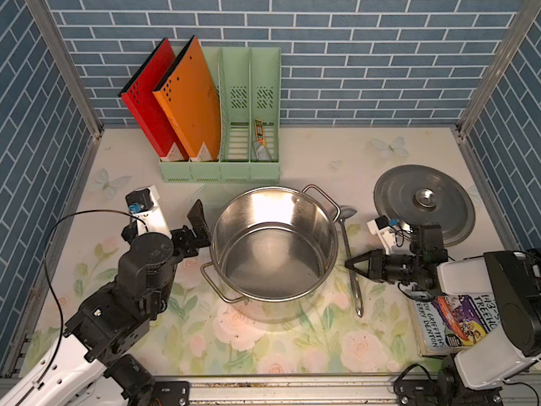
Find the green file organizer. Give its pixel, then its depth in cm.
(250, 82), 112.5 cm
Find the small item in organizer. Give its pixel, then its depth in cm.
(262, 151), 114.7 cm
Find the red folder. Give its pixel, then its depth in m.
(139, 92), 0.906 m
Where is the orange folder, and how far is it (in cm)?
(188, 95), 90.9 cm
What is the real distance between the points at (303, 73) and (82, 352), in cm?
86.4
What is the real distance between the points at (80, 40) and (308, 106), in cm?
66.7
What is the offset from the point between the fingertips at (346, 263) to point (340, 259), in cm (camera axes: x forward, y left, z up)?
2.9, 0.7, 0.2
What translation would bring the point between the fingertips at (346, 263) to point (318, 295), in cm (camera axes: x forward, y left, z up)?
-5.9, 7.4, -5.4
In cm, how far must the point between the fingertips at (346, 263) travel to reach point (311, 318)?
15.1
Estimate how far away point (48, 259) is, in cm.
99.2
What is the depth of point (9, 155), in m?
0.846
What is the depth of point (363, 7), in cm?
96.2
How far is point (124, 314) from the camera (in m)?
0.522
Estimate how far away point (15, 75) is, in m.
0.870
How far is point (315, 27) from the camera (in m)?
1.001
